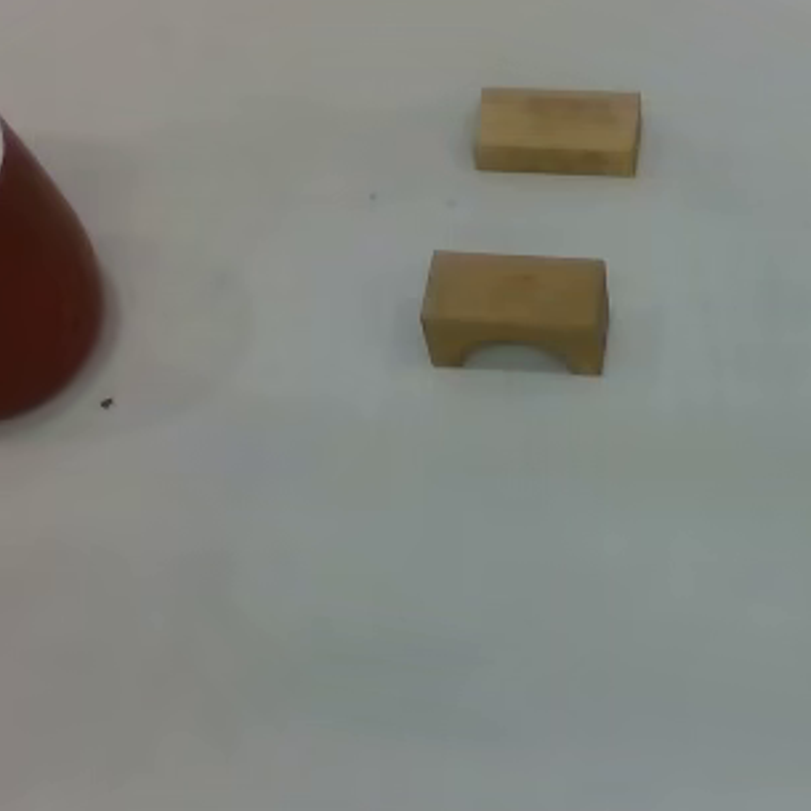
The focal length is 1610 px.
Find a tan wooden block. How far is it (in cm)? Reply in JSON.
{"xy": [578, 134], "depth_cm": 60.6}
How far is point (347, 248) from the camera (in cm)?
59.9
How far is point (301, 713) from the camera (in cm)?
51.1
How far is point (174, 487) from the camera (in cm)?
55.1
